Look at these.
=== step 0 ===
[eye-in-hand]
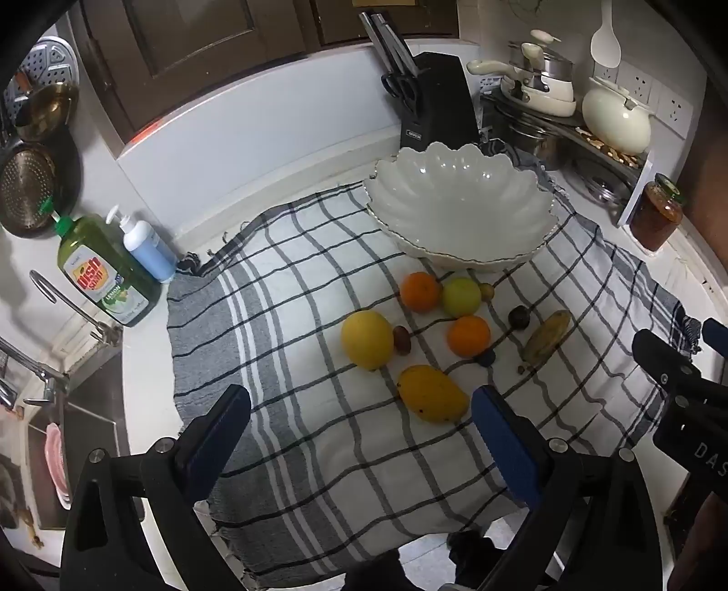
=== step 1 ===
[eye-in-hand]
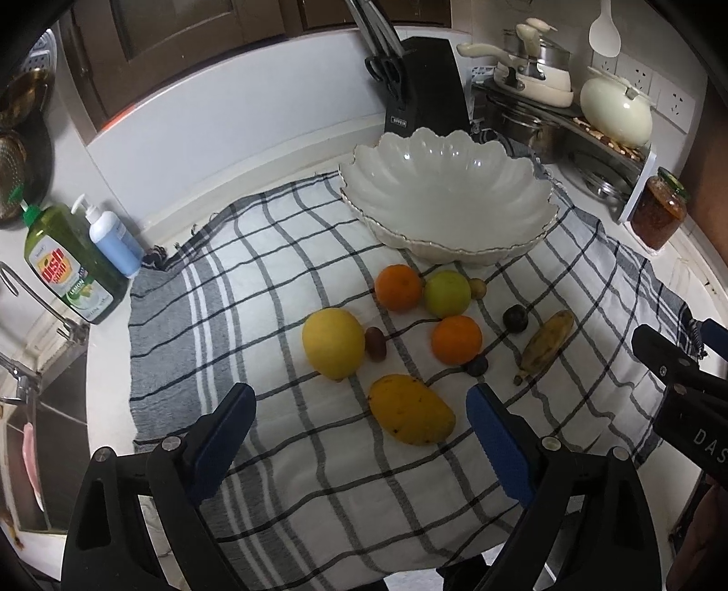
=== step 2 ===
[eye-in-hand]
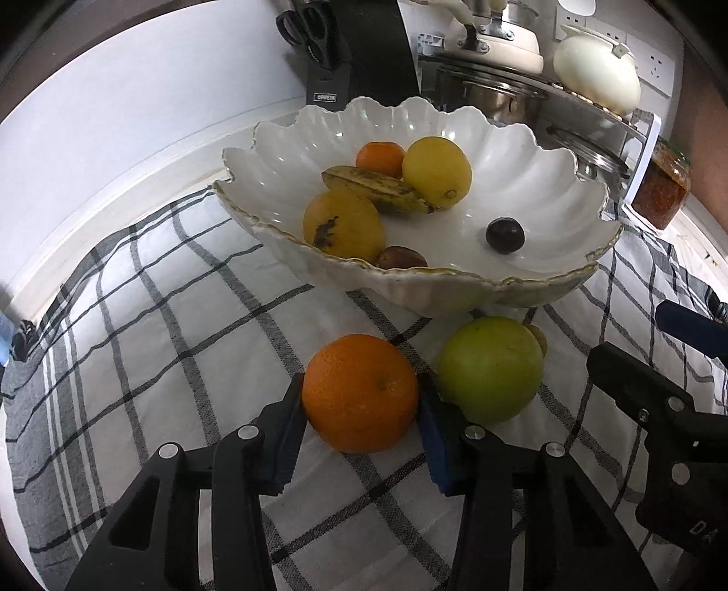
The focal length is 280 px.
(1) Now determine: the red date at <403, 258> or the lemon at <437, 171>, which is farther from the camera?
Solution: the lemon
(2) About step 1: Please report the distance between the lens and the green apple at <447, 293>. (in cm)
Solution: 25.3cm, roughly.
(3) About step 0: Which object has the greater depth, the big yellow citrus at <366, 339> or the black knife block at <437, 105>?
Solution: The black knife block is more distant.
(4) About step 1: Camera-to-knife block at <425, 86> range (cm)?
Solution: About 33.4cm.
